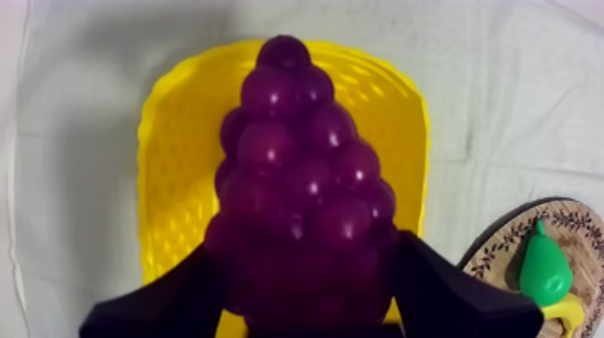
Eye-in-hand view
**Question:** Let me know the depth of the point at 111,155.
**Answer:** 32.2 cm from the camera.

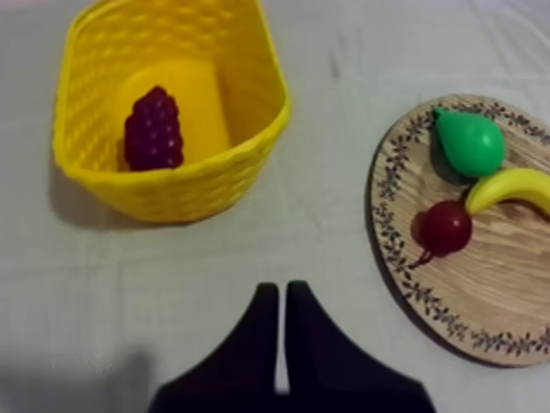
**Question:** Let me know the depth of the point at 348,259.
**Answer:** 39.4 cm from the camera.

